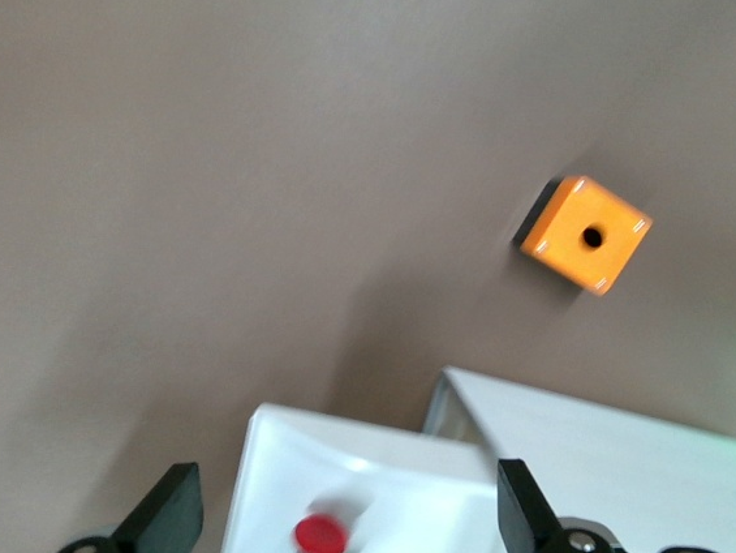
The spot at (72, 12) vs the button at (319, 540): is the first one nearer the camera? no
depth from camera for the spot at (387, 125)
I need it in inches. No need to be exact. The camera is 18 in from the spot at (387, 125).
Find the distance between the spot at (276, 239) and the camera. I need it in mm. 470 mm or so.
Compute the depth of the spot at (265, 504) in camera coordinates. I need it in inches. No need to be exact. Around 14 in.
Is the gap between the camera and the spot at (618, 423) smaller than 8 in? no
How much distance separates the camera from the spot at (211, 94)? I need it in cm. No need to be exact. About 44 cm from the camera.
